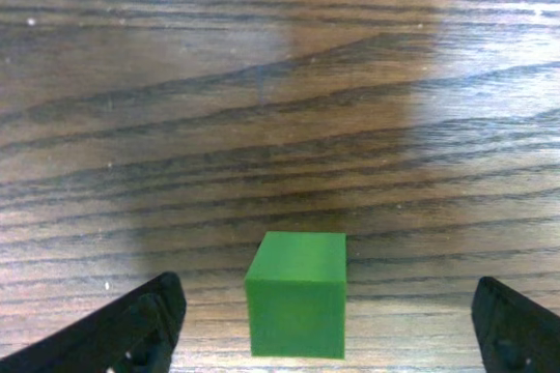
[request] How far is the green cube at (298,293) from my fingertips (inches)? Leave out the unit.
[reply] 0.6
